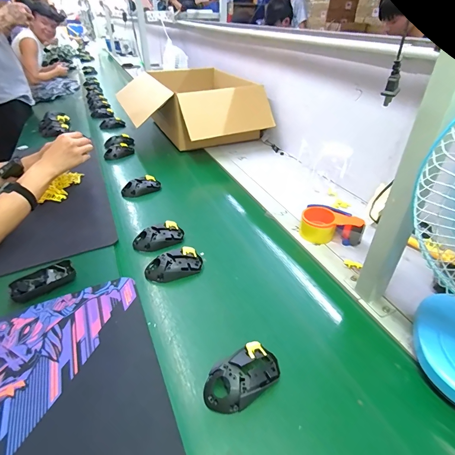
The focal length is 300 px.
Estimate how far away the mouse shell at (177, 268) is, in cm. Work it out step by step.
Opposite edges: (144, 274), (202, 258)
Physical span ≈ 12.3 cm
Span in pixels = √((202 − 144)² + (274 − 258)²) = 60 px
Depth = focal length × physical span / span in pixels = 300 × 12.3 / 60 = 61.5 cm
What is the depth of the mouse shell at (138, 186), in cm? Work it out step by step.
Opposite edges: (121, 193), (159, 181)
Physical span ≈ 12.1 cm
Span in pixels = √((159 − 121)² + (193 − 181)²) = 40 px
Depth = focal length × physical span / span in pixels = 300 × 12.1 / 40 = 90.8 cm
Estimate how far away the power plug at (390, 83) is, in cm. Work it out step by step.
Opposite edges: (401, 62), (383, 105)
Physical span ≈ 6.1 cm
Span in pixels = √((401 − 383)² + (105 − 62)²) = 47 px
Depth = focal length × physical span / span in pixels = 300 × 6.1 / 47 = 38.9 cm
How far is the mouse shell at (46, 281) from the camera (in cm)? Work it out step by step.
Opposite edges: (10, 295), (74, 268)
Physical span ≈ 13.3 cm
Span in pixels = √((74 − 10)² + (295 − 268)²) = 69 px
Depth = focal length × physical span / span in pixels = 300 × 13.3 / 69 = 57.8 cm
